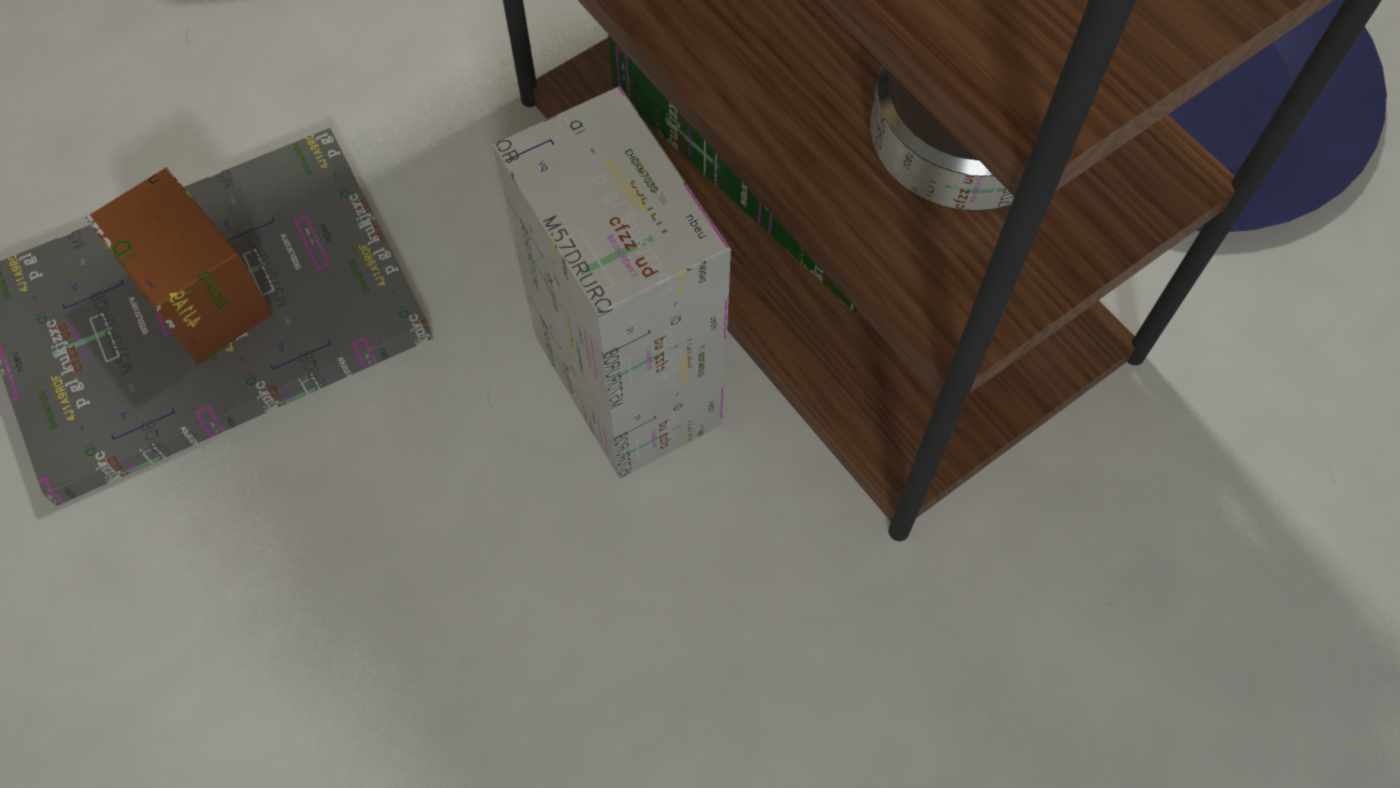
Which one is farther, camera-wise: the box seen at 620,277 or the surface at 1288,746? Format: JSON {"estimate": "surface at 1288,746"}
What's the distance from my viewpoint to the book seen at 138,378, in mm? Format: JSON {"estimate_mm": 725}
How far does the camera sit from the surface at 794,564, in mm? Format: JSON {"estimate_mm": 700}
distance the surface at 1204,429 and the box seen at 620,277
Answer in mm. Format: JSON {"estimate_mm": 353}
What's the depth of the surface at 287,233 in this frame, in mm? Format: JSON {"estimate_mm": 763}
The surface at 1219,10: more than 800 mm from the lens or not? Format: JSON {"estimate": false}
